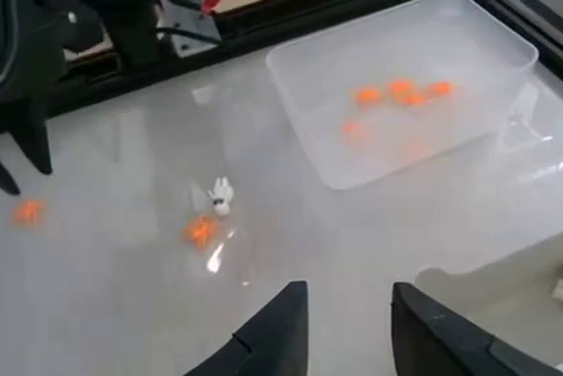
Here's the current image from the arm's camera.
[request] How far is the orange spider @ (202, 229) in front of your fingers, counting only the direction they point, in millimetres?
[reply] 225 mm.
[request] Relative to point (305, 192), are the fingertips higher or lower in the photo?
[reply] Lower.
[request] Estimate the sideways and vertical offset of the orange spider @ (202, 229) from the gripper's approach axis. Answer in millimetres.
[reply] Left: 103 mm and down: 61 mm.
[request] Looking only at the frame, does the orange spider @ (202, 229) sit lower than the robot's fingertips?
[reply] No.
